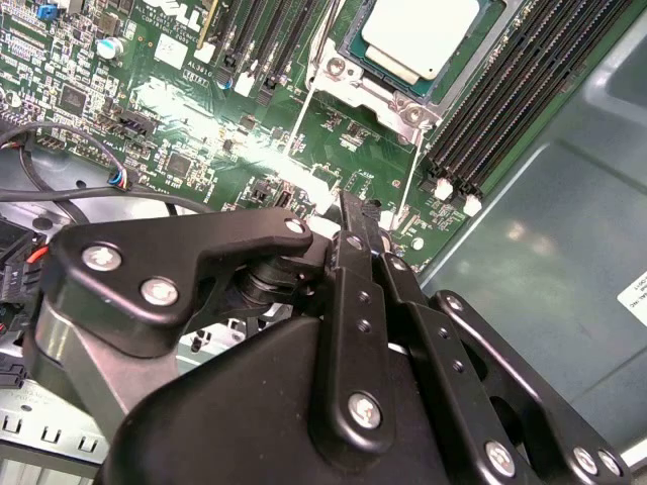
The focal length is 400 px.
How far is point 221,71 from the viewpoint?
0.581 ft

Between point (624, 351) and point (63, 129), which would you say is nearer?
point (624, 351)

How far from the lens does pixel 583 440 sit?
0.088 m

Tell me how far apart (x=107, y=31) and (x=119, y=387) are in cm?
18.0

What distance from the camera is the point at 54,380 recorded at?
0.244 feet

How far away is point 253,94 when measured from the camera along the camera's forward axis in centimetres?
18.8

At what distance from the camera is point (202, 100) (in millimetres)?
201

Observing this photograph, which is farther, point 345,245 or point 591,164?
point 591,164

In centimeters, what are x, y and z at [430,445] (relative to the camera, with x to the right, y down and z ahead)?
(1.9, 3.7, 7.2)

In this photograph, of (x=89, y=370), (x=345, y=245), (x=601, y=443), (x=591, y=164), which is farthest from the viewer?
(x=591, y=164)

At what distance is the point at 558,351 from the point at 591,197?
68mm

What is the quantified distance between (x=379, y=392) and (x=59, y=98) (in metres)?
0.216

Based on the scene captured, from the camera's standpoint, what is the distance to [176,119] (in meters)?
0.206

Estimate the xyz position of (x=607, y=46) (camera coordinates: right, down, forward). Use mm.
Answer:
(138, -94, 192)

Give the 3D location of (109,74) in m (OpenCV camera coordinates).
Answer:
(-0.104, -0.081, 0.193)

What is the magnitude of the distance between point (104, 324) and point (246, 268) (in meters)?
0.047

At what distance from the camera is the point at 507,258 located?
0.202m

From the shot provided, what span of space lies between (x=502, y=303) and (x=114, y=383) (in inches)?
6.95

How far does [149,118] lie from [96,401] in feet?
0.573

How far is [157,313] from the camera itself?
66 mm

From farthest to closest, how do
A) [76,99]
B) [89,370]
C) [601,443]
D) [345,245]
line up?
[76,99] > [345,245] > [601,443] > [89,370]

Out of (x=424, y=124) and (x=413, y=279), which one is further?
(x=424, y=124)

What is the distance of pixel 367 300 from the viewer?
0.314ft
